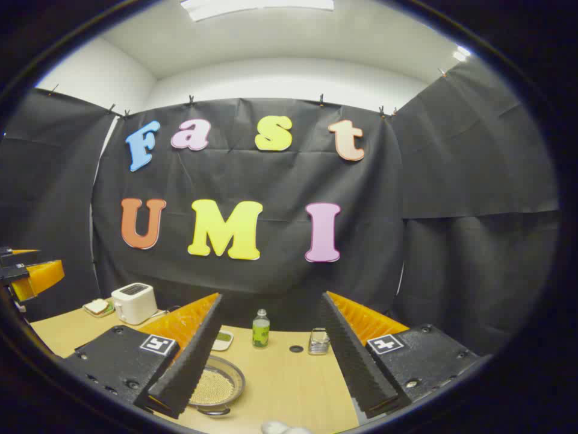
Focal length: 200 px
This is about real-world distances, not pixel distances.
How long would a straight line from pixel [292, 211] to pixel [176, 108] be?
101 cm
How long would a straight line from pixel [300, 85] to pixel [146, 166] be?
117 cm
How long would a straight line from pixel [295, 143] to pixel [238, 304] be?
97 cm
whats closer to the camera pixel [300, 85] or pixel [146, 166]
Pretty sure it's pixel [146, 166].
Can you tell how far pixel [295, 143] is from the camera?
Somewhere near 96 cm.
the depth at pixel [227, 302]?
Depth: 81 cm.
